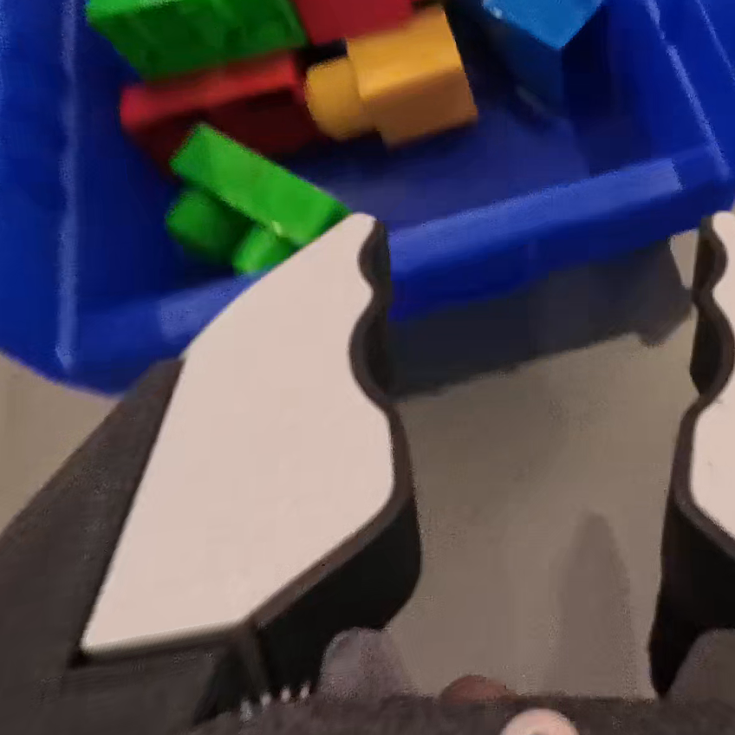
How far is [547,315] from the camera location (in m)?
0.24

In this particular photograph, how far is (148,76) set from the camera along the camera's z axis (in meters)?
0.27

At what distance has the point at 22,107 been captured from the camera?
0.24 m

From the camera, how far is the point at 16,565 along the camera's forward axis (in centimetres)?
8.0

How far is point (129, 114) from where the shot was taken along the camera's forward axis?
267mm

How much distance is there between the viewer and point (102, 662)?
2.78 inches

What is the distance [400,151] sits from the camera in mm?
270
